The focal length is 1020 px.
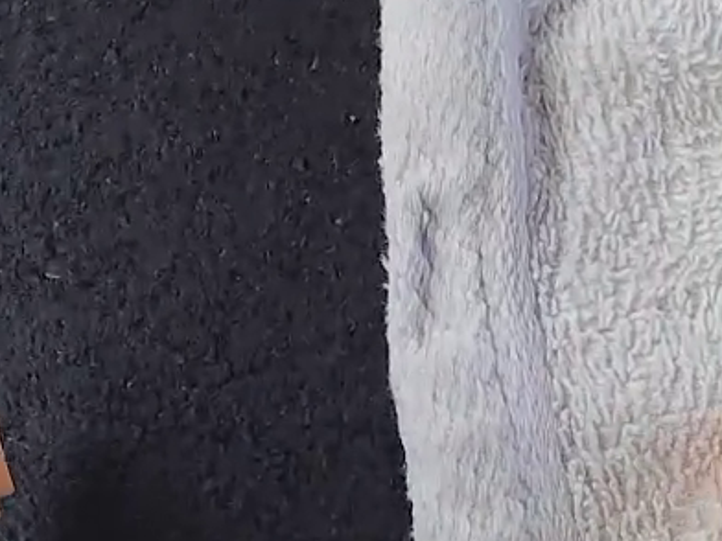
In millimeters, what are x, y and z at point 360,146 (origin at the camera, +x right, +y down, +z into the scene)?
(0, -15, 127)

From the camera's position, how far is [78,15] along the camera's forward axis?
13.6 centimetres

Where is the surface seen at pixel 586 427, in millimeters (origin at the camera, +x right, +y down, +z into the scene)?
(26, 18, 113)

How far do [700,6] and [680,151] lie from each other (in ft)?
0.073

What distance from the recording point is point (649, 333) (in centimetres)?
11.6

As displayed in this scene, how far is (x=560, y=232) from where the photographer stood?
120 millimetres

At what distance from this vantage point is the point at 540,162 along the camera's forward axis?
123 millimetres

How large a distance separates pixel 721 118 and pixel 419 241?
4.3cm

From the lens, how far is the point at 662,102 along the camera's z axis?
0.125 meters

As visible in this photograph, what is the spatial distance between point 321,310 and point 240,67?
3.5cm

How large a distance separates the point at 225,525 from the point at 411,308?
0.033 m

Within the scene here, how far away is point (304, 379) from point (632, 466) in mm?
40

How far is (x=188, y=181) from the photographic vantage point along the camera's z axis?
4.98 inches

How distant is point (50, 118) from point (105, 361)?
3.5 cm

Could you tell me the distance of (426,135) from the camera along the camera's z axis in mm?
122

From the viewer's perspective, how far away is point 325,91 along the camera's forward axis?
0.425ft

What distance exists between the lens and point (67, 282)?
0.123 meters

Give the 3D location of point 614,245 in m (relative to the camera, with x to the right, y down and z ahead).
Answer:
(0.030, -0.003, 0.120)
